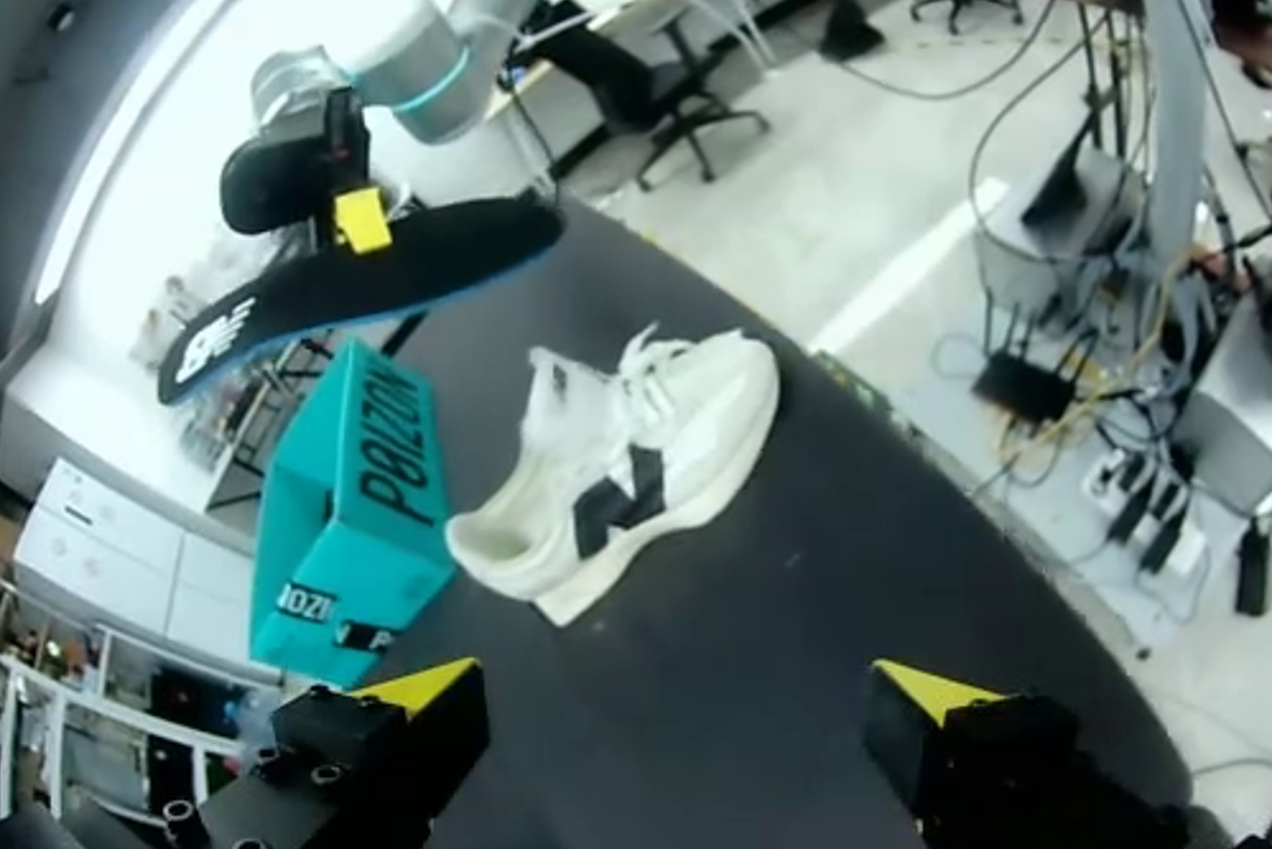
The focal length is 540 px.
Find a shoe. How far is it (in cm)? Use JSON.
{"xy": [636, 452], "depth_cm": 37.6}
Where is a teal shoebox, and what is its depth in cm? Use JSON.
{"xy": [353, 559], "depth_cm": 46.4}
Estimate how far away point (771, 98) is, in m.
2.179
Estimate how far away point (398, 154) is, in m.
2.369
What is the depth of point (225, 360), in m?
0.196
